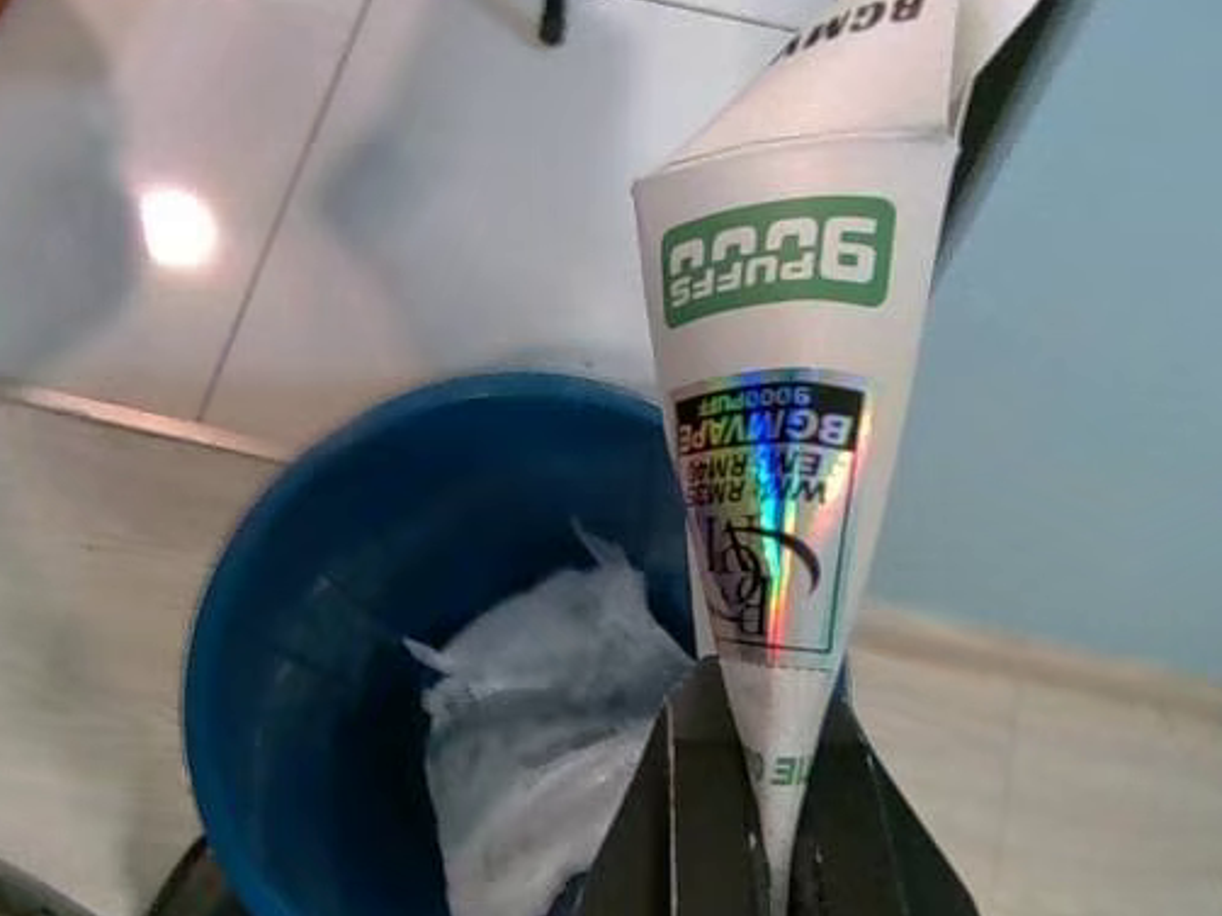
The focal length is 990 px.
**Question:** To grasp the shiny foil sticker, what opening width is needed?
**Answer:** About 1.2 centimeters

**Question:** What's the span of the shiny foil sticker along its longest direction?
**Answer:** About 2.0 centimeters

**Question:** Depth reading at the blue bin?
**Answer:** About 52.2 centimeters

